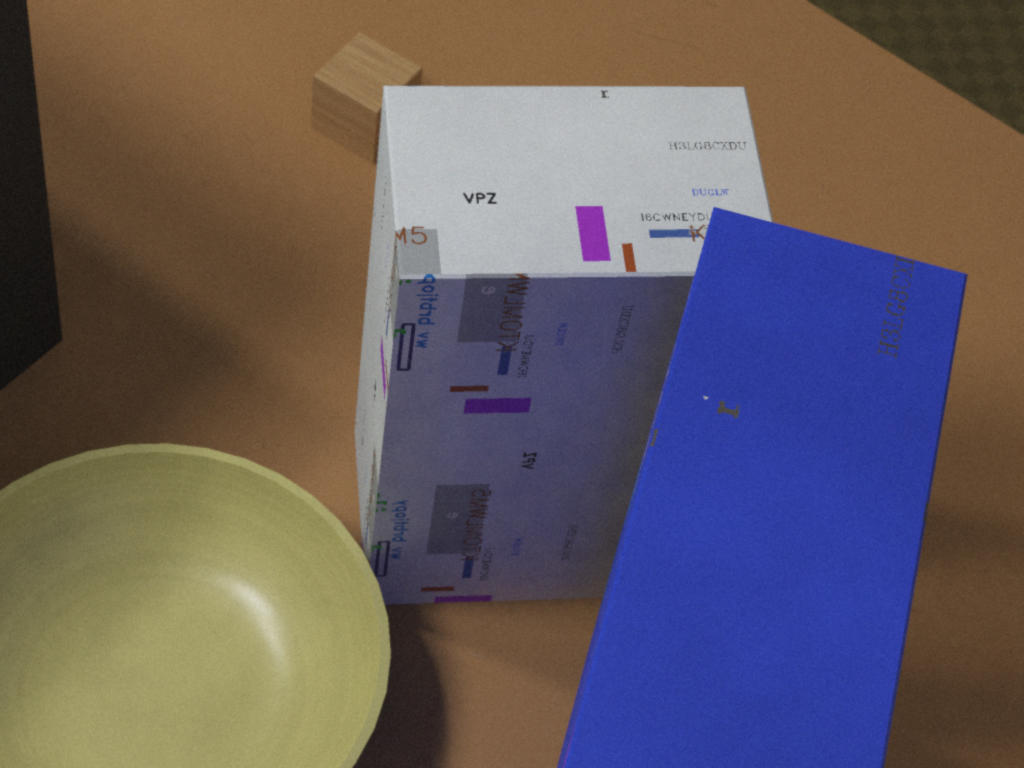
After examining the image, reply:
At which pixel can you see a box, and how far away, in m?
(528, 322), 0.563 m

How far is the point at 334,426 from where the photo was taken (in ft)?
2.35

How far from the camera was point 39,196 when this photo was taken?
65.9 cm

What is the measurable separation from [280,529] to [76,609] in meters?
0.07

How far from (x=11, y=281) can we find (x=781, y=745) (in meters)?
0.34

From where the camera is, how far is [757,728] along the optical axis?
1.410 feet

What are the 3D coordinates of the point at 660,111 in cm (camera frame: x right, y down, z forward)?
(4.0, -7.3, 58.3)

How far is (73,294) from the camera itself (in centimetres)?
73.4

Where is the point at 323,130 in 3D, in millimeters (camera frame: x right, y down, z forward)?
(-68, -91, 784)

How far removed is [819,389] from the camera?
0.48 metres

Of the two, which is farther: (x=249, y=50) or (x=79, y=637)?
(x=249, y=50)

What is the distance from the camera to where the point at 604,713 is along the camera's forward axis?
1.404 ft

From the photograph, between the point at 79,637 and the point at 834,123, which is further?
the point at 834,123

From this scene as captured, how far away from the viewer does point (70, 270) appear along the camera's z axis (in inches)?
29.13

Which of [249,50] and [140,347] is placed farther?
[249,50]

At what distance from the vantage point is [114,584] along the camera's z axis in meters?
0.67

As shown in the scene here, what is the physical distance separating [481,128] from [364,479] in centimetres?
14.4

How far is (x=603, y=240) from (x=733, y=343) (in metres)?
0.08
